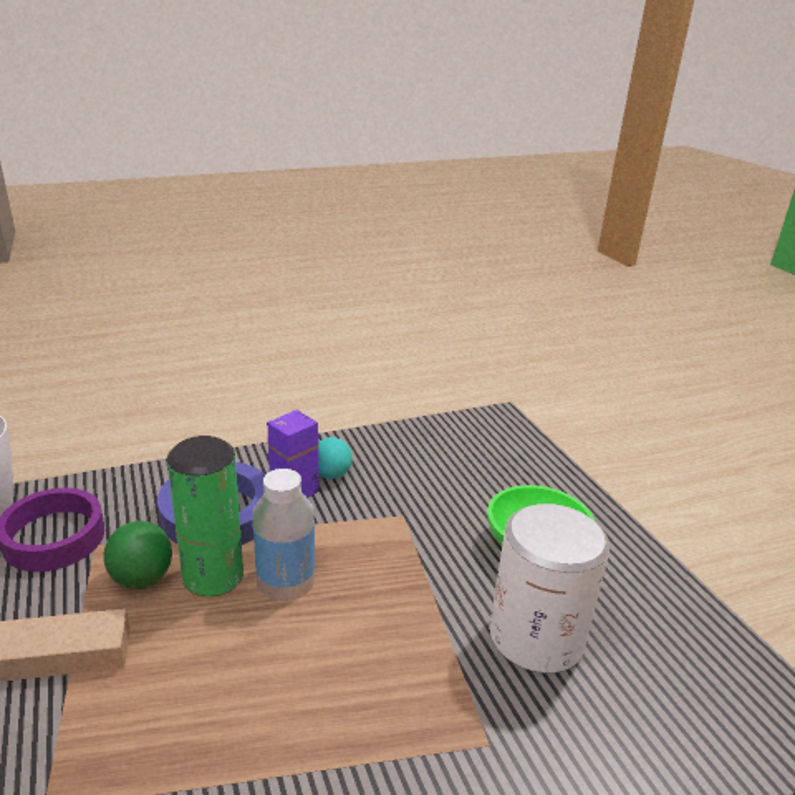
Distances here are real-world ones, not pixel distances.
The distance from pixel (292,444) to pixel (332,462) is 0.07 m.
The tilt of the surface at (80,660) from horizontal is 89°.
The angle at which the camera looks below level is 29°.
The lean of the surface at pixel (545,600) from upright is 0°.
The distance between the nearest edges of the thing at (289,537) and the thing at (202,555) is 0.01 m.
